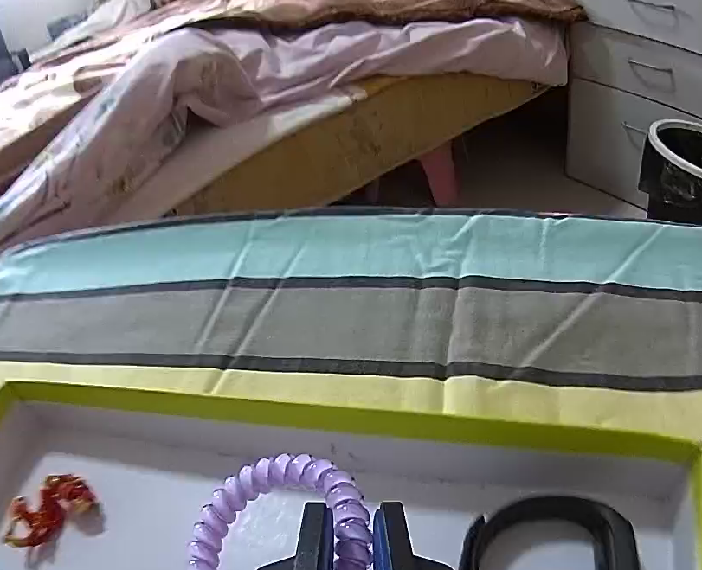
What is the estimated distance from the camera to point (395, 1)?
3.093 feet

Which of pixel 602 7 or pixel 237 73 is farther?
pixel 602 7

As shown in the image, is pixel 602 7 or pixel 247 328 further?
pixel 602 7

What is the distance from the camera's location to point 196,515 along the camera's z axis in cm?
17.2

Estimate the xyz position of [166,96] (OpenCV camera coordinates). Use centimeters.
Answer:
(-23.8, -25.8, 64.6)

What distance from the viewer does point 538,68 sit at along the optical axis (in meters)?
0.962

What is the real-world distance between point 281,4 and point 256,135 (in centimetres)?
33.3

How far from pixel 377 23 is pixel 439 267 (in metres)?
0.792

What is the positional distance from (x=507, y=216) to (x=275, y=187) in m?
0.571

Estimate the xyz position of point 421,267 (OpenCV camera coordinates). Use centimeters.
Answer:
(3.4, -0.9, 25.4)

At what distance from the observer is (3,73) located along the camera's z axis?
193.4cm

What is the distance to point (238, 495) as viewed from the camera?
13.1cm

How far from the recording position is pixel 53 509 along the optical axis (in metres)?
0.176

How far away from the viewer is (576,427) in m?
0.140

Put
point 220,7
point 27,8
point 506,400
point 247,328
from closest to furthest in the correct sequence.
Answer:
point 506,400, point 247,328, point 220,7, point 27,8

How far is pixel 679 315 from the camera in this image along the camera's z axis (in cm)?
20.5

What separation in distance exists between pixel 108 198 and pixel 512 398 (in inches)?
23.65
